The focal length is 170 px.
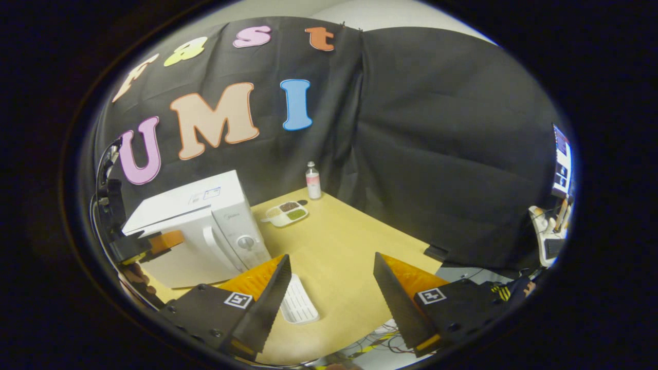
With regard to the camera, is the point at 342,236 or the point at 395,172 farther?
the point at 395,172

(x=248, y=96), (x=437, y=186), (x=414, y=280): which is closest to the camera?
(x=414, y=280)

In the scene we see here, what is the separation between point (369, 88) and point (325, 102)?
0.287 metres

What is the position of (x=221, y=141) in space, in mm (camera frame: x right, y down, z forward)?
(-442, -225, 542)

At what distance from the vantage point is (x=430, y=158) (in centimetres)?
68.4

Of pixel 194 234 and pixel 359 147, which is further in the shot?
pixel 359 147

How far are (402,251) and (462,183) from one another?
0.541 metres

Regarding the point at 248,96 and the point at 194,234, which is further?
the point at 248,96

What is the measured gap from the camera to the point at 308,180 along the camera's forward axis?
72.4 cm

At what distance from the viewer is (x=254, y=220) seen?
366 mm

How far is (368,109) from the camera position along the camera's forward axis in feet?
2.641

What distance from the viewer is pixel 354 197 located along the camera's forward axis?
109.7cm

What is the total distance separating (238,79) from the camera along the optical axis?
0.447m

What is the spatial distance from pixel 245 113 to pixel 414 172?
875 mm

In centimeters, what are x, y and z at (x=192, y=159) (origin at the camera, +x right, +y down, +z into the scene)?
(-56.5, -14.3, 48.7)

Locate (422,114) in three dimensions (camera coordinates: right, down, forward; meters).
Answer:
(0.458, -0.411, 0.616)

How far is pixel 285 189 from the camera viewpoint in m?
0.829

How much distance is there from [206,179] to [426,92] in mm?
1033

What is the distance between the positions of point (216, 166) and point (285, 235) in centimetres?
44.1

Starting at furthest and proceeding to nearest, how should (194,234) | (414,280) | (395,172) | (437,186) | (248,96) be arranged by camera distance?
(395,172) → (437,186) → (248,96) → (194,234) → (414,280)

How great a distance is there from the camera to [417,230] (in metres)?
0.886

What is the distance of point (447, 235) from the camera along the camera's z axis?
29.90 inches

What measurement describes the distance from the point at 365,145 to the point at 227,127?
74.2 cm
